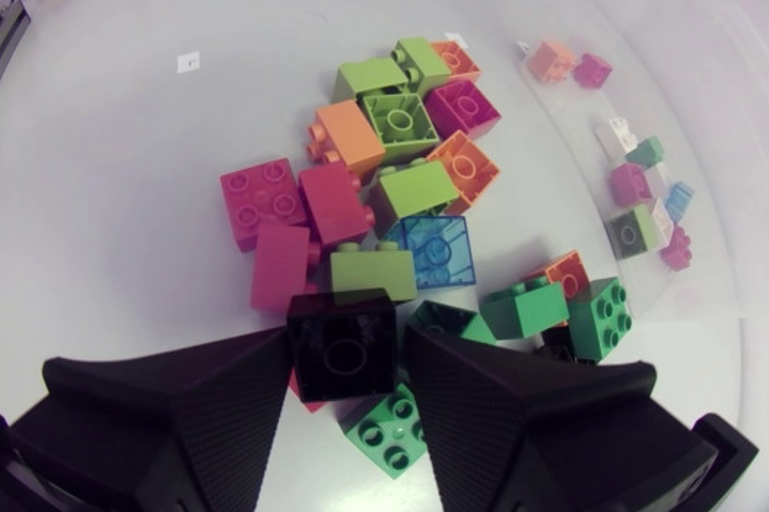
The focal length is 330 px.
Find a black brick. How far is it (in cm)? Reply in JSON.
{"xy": [340, 339], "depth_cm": 9.6}
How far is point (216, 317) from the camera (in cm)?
13.6
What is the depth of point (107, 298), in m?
0.127
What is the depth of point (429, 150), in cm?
16.2
